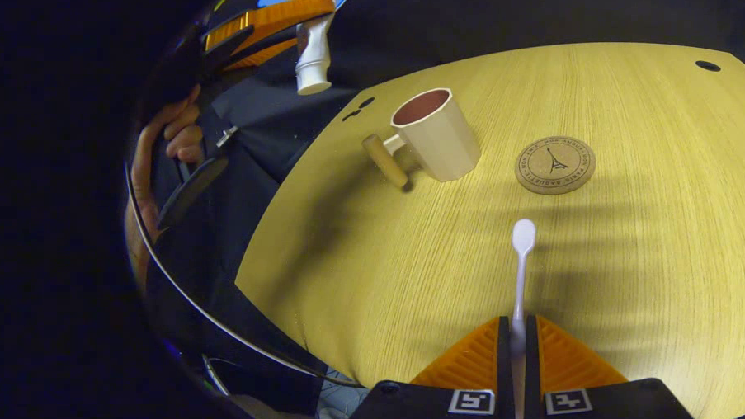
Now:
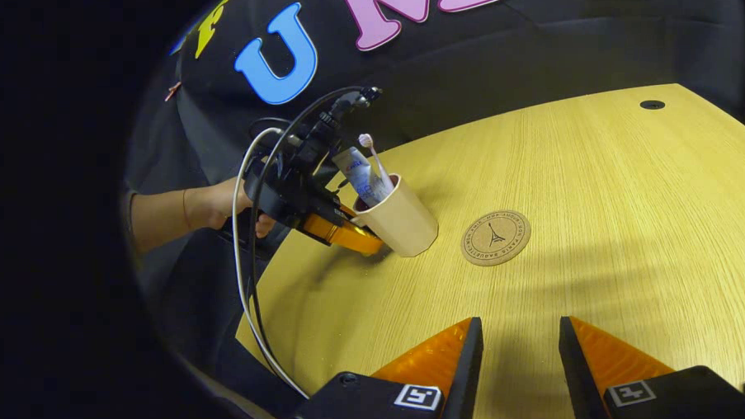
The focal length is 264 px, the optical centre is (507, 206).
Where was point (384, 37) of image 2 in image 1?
out of view
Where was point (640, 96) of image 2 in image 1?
[695, 55]
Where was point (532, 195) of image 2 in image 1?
[594, 127]
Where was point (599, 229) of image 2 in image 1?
[668, 172]
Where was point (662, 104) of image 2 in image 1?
[717, 67]
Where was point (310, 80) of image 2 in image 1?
[343, 2]
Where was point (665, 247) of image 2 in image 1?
[729, 201]
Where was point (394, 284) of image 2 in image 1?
[434, 207]
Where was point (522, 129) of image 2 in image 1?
[575, 63]
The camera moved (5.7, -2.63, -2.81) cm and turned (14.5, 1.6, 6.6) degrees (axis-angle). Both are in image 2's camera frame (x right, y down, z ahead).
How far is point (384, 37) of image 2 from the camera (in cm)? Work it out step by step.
Same point in image 1: out of view, so can't triangulate
Depth: about 42.8 cm
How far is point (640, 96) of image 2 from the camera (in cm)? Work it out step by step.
Same point in image 1: (695, 55)
Lens distortion: too large to triangulate
Depth: about 48.7 cm
